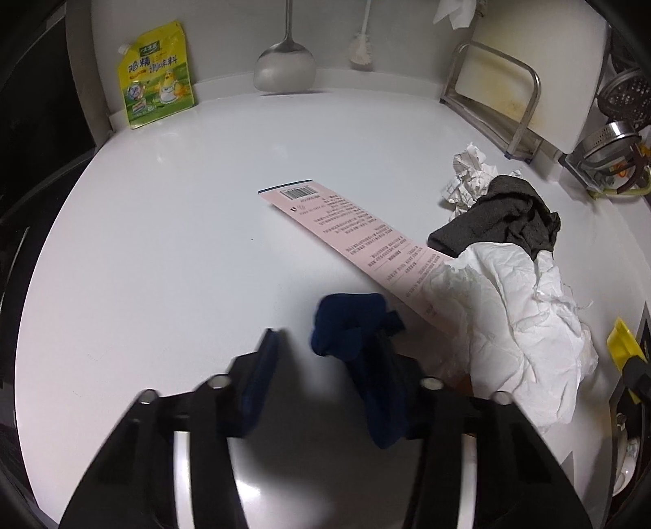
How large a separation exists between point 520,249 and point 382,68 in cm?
44.1

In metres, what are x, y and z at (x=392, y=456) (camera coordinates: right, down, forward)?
(0.034, 0.093, 0.098)

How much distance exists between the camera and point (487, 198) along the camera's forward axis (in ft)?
0.430

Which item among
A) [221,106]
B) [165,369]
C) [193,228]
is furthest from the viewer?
[221,106]

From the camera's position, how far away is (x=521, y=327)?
8.3 cm

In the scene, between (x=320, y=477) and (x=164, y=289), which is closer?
(x=320, y=477)

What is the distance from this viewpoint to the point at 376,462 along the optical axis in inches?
3.77

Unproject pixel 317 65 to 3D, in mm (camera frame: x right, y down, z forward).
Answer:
(-14, -359, 322)

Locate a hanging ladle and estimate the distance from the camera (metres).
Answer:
[285, 65], 0.265 metres

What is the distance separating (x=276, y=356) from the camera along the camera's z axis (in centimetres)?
11.7

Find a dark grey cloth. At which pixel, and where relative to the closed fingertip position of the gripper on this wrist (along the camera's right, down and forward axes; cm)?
(501, 216), offset (11.4, -7.1, -0.1)

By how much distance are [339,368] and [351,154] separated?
0.658 feet

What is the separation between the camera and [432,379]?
0.249 ft

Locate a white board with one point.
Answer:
[509,81]

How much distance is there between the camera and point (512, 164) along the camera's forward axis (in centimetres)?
28.3

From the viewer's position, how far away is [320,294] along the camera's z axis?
0.475 ft

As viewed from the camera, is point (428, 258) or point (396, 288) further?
point (428, 258)

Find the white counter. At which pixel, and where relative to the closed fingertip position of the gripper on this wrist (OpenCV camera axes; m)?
[163,265], offset (-0.112, -0.040, 0.016)

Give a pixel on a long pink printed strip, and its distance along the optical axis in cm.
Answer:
(350, 236), 14.2 cm

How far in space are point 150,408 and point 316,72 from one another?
1.575ft

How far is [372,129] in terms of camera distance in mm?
268

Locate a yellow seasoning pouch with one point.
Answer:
(157,86)

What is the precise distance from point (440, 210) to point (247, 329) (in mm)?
176
